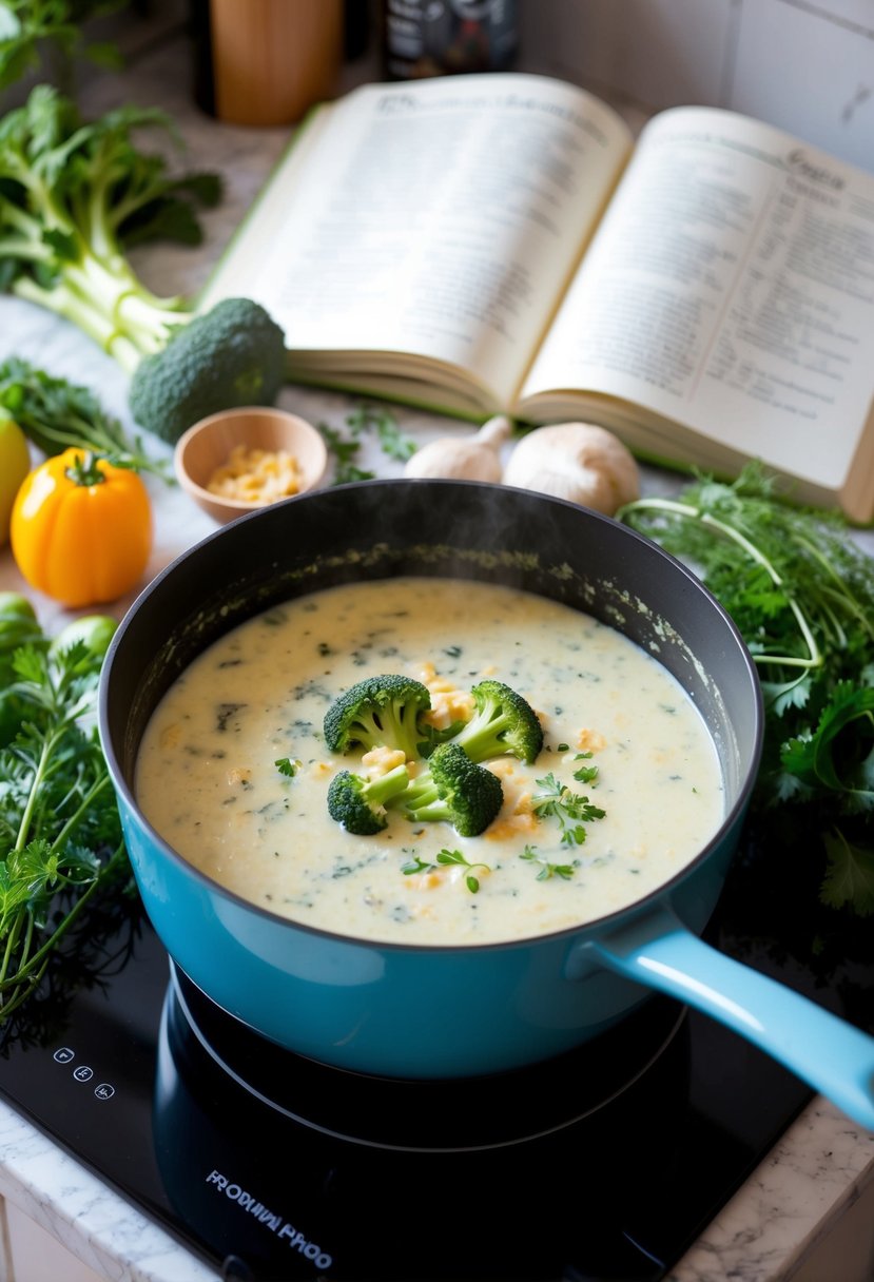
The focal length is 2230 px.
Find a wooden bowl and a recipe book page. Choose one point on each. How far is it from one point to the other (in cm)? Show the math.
Wooden bowl: pixel (250, 438), depth ≈ 110.8 cm
Recipe book page: pixel (428, 224), depth ≈ 119.6 cm
Offset in the image plane ≈ 15.1 cm
Depth offset = 119.6 − 110.8 = 8.8 cm
Straight-line distance = √(offset in the image plane² + depth offset²) = √(15.1² + 8.8²) = 17.5 cm
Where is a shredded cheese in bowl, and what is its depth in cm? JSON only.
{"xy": [256, 476], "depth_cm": 108.9}
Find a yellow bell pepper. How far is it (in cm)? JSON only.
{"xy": [81, 528], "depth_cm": 102.2}
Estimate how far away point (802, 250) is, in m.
1.161
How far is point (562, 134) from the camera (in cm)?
121.6
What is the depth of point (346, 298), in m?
1.172
